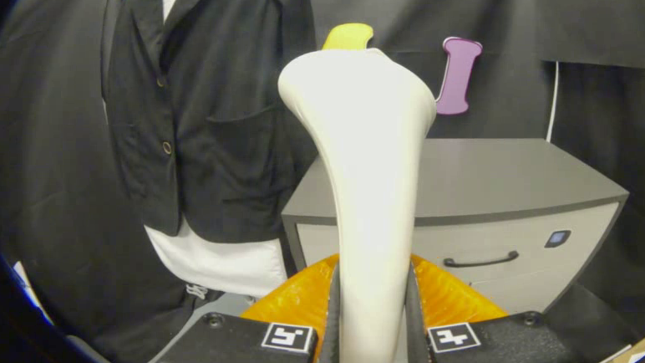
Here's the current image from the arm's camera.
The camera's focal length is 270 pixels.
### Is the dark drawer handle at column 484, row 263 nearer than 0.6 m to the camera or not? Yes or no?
Yes

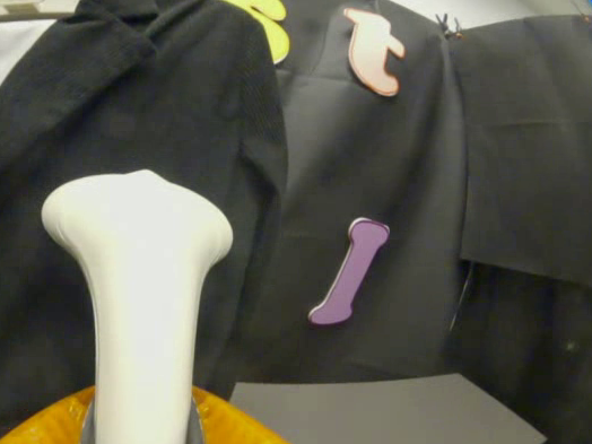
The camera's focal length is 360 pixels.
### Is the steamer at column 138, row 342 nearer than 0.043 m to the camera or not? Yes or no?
No

